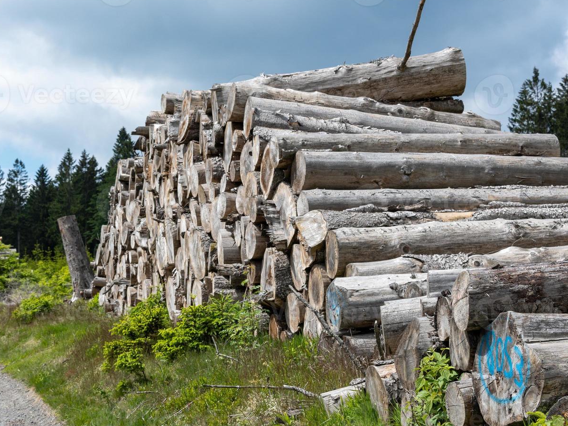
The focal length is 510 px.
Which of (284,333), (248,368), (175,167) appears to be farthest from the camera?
(175,167)

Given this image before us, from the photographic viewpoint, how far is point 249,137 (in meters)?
6.55

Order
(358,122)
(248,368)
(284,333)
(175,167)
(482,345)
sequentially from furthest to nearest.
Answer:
1. (175,167)
2. (358,122)
3. (284,333)
4. (248,368)
5. (482,345)

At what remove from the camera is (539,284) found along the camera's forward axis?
300 centimetres

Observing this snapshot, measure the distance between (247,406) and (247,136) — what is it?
134 inches

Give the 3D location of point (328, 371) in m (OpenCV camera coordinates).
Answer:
(0.38, 1.36, 4.35)

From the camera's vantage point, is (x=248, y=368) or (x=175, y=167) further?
(x=175, y=167)

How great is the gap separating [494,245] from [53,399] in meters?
5.97

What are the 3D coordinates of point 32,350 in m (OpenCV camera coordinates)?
(-4.83, 2.65, 9.69)

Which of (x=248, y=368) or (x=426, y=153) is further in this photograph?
(x=426, y=153)

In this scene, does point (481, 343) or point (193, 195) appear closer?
point (481, 343)

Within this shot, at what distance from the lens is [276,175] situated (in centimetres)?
602

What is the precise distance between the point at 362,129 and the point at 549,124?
3656cm

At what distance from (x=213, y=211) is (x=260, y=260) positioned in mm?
1371

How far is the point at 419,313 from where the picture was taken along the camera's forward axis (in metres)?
3.67

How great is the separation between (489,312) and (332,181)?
3089 mm

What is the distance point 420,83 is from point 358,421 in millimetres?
7662

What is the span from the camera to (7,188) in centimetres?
6360

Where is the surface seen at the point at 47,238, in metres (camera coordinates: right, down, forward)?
(-25.86, 2.82, 55.20)

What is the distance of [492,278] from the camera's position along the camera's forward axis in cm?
291

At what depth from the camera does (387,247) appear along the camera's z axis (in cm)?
506

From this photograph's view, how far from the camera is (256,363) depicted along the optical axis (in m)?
5.13

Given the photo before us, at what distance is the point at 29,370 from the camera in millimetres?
8475
